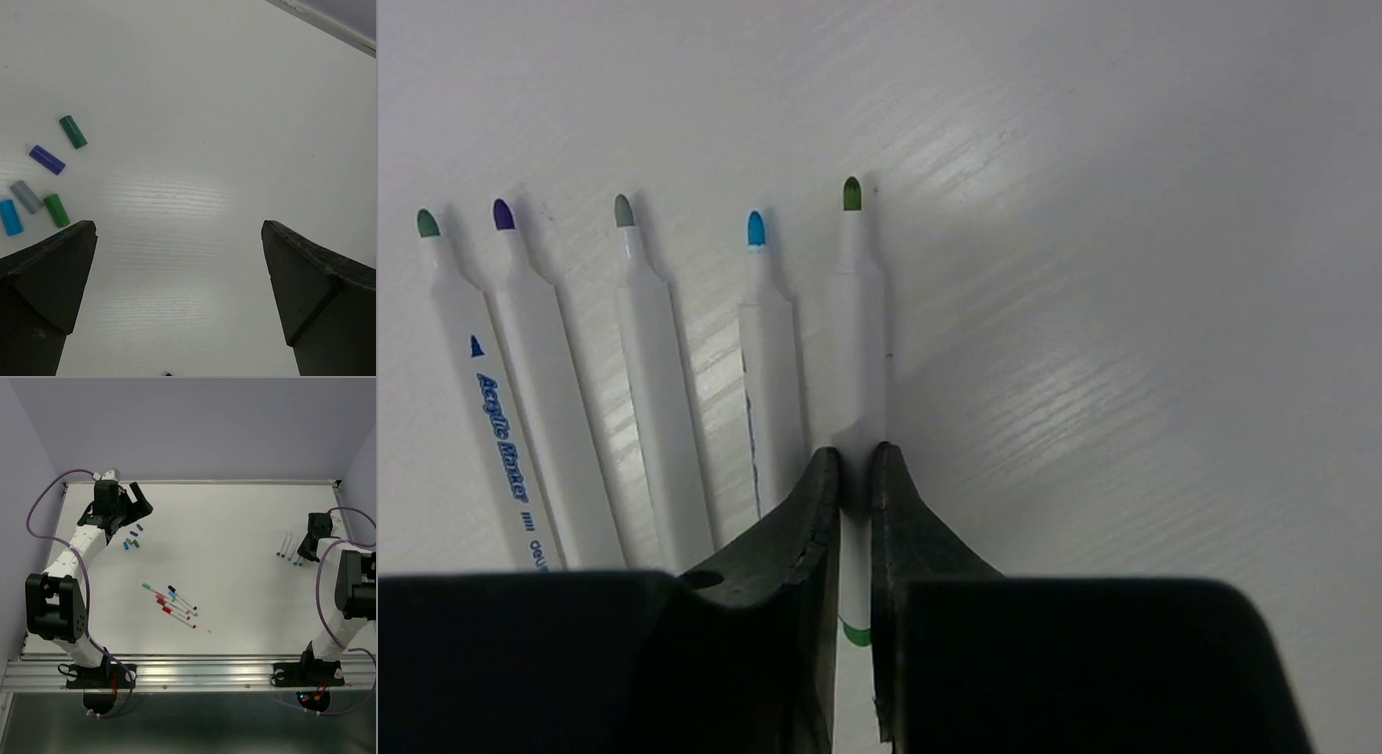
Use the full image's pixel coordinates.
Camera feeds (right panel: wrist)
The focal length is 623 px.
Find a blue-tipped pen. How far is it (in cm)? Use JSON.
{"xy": [767, 361], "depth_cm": 14.7}
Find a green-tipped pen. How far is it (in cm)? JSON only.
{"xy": [857, 314], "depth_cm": 14.6}
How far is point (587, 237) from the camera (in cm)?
14.3
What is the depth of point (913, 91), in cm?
13.7
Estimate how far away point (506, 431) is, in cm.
15.2
